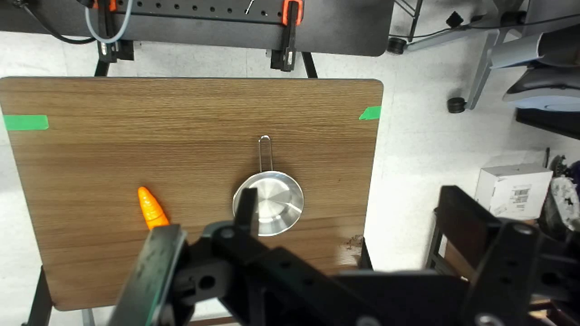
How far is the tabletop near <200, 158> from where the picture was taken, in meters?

0.588 m

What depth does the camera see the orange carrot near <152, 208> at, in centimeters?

58.1 cm

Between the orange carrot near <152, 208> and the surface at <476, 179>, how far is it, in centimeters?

135.9 cm

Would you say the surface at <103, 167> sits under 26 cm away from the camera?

No

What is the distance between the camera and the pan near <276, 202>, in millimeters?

639 mm

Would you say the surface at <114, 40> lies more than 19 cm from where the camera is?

Yes

